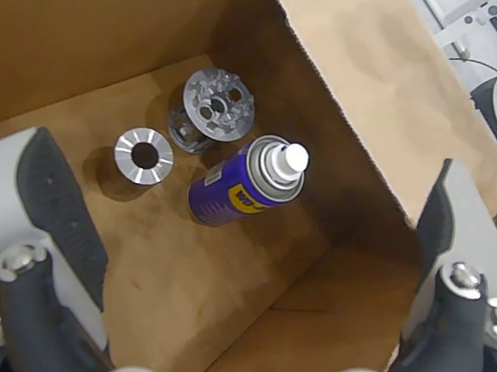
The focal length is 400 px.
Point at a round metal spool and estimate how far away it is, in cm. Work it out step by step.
Position in the image: (219, 103)
Edges: (169, 121), (251, 94)
Apparent size = √((251 − 169)² + (121 − 94)²) = 86 px
Actual size ≈ 6.7 cm
Distance = focal length × actual size ÷ apparent size = 400 × 6.7 ÷ 86 = 31.2 cm
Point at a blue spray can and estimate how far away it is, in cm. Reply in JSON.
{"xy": [263, 176], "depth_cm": 23.8}
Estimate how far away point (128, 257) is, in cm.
28.1
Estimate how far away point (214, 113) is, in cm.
30.1
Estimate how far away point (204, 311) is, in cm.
30.0
